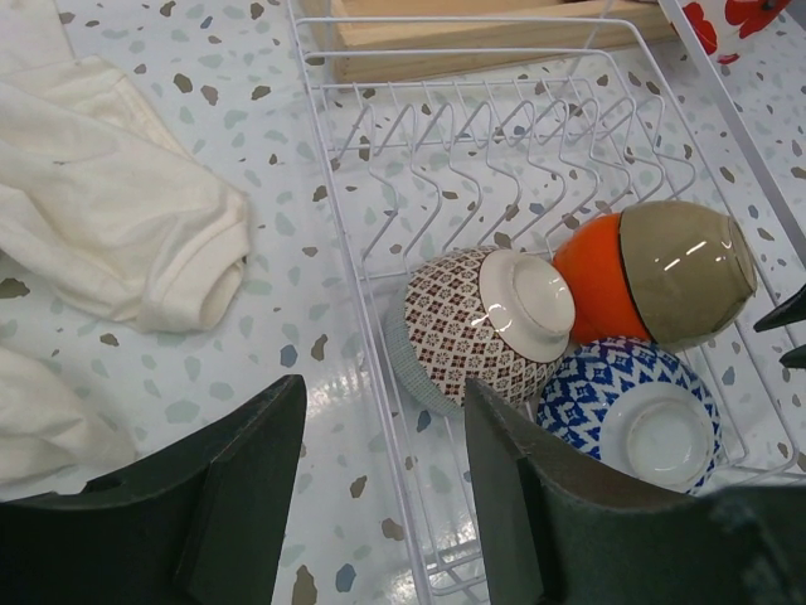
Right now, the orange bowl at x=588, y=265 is 24.5 centimeters from the gripper tips.
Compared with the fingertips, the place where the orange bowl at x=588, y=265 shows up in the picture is higher.
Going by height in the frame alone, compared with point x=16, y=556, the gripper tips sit higher.
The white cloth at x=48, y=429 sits 25.6 centimeters from the camera.
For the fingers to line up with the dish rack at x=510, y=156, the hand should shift 10.1 centimeters right.
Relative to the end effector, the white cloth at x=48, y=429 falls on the left.
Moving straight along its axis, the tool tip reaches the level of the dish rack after 31.6 centimeters.
